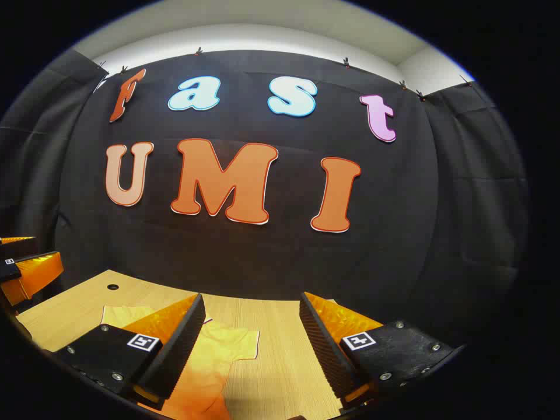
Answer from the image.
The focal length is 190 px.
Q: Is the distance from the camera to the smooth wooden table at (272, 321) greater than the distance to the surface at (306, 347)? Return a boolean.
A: True
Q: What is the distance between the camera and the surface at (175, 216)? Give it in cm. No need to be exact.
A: Approximately 59 centimetres.
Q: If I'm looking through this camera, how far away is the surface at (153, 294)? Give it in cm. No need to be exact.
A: Maybe 53 centimetres.
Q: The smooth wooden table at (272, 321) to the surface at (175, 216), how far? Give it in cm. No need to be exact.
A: About 53 centimetres apart.
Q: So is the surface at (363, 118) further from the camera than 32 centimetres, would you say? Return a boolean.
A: True
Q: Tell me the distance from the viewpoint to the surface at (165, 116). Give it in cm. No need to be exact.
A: About 53 centimetres.
